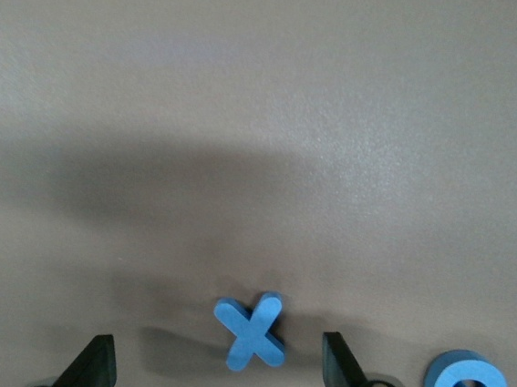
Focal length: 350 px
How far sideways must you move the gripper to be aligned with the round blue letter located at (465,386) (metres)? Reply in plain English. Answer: Estimate: 0.112 m right.
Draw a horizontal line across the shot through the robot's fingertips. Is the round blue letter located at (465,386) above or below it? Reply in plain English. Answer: The round blue letter located at (465,386) appears below the robot's fingertips in the shot.
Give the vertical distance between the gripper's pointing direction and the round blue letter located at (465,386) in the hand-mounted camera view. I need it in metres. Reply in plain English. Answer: That's 0.020 m down, gripper frame.
